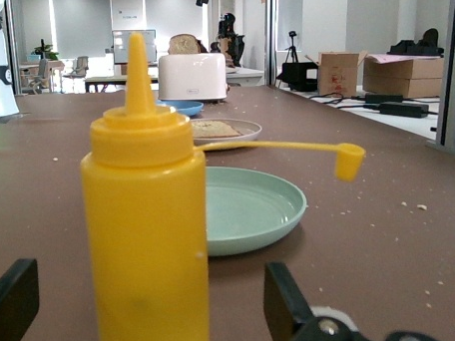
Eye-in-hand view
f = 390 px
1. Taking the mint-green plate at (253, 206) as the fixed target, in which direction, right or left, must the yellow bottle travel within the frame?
right
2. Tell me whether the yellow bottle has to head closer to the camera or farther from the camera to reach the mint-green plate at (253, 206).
farther
